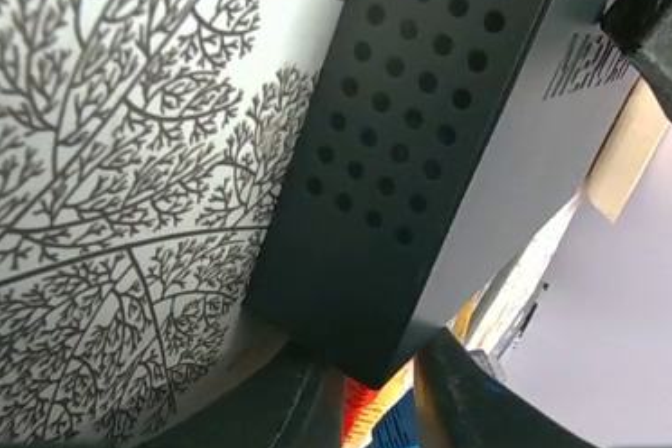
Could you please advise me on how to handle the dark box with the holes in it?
Hold it steadily by its flat sides and avoid knocking its corners.
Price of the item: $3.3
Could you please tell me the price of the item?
The item's price is $3.3.
fingertips to the point located at column 401, row 438 under 5 inches?
yes
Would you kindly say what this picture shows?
It shows a close-up of a dark box-like object with a grid of round holes, next to a white surface with a black branching pattern.
Depth reading at the point located at column 434, row 89 in inches?
3.5
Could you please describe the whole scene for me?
A dark, box-shaped object with rows of round holes on one face is seen close up at a tilted angle, with dark gripper parts at the edges of the view. To the left is a white surface covered in a black, branching, tree-like pattern. Some red, orange and blue items show near the bottom, and a plain pale surface is on the right.
